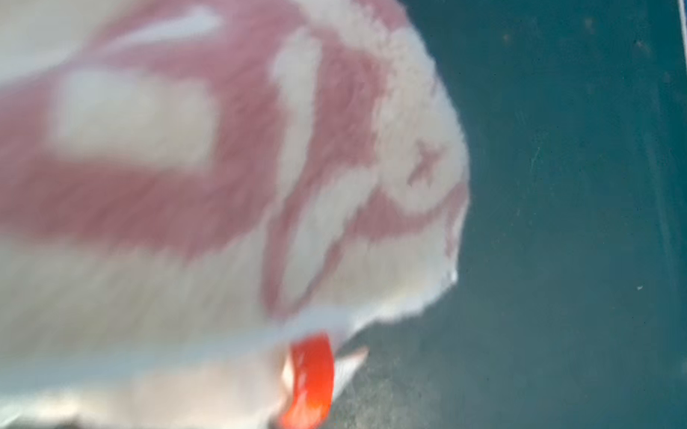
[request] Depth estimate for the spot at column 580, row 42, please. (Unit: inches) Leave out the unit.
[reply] 8.6
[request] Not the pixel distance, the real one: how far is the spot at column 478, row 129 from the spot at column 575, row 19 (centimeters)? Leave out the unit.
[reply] 6.1
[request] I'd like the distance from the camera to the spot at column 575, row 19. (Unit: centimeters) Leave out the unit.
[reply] 21.5
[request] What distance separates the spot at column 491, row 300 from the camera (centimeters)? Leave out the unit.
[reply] 22.8
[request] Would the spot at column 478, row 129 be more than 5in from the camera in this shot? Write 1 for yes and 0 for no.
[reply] 1
